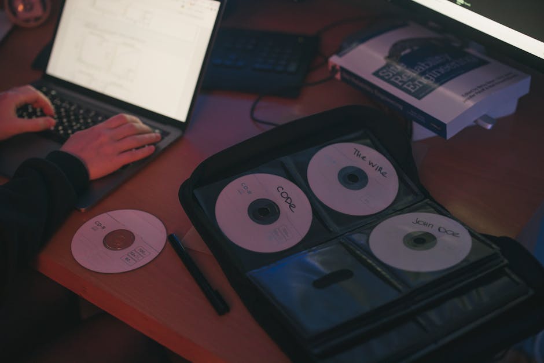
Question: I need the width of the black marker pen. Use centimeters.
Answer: 1.2

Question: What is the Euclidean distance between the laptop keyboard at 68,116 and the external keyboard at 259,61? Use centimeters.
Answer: 30.4

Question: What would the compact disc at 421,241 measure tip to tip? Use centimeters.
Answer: 12.0

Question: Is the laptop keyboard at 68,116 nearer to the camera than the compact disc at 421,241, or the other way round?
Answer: compact disc

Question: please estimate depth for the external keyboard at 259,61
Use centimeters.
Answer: 124.9

